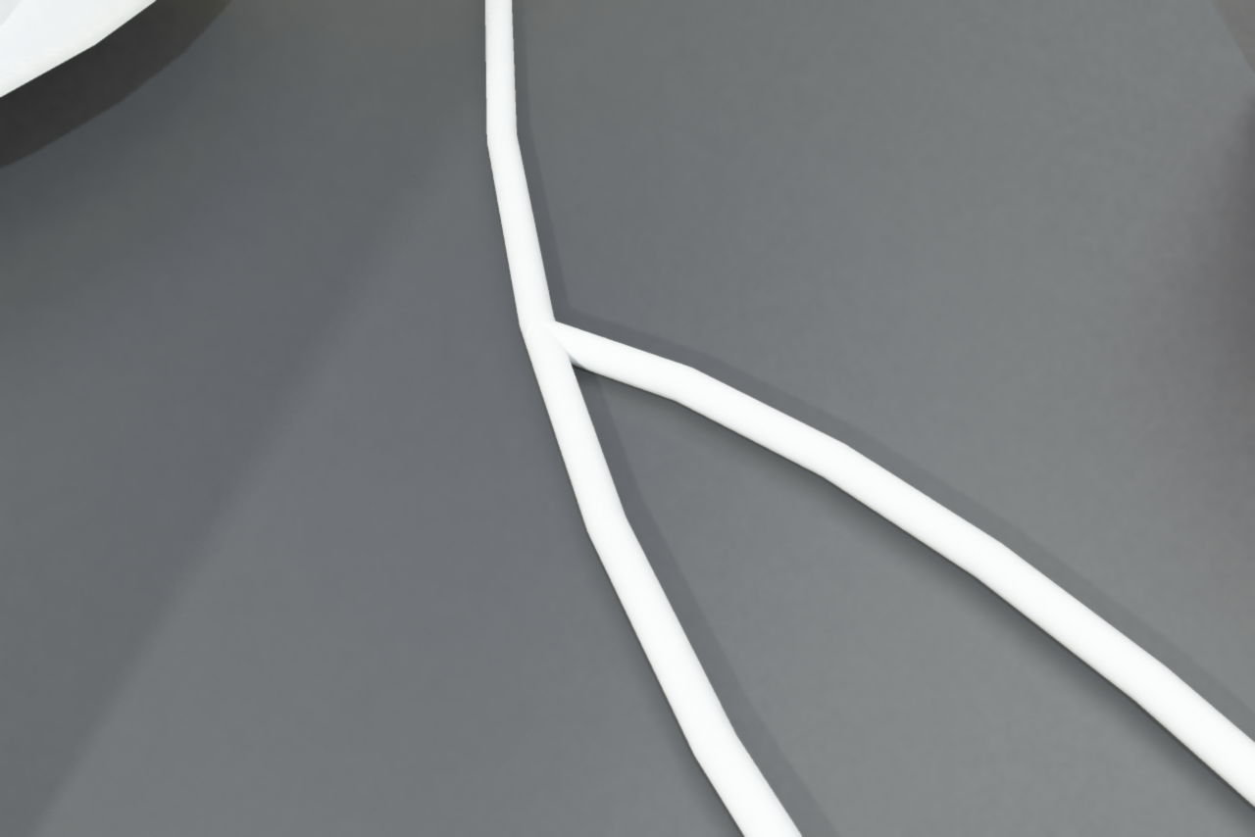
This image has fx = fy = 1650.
Q1. From where this photo was taken, how far away is point (596, 198)?
A1. 0.274m

Q2. Measure the straight-line distance from point (596, 198) to point (117, 680).
A2. 0.115m

Q3. Calculate the distance from point (1100, 833) to point (80, 46).
A3. 0.201m

Q4. Between point (1029, 31) and point (776, 819), what's the distance?
A4. 0.186m

Q5. I want the one farther from the camera, point (627, 548) or point (776, 819).
A5. point (627, 548)

Q6. What depth does the camera see point (117, 680) at?
A6. 0.201m

Q7. hey which is further back, point (1029, 31) or point (1100, 833)
A7. point (1029, 31)

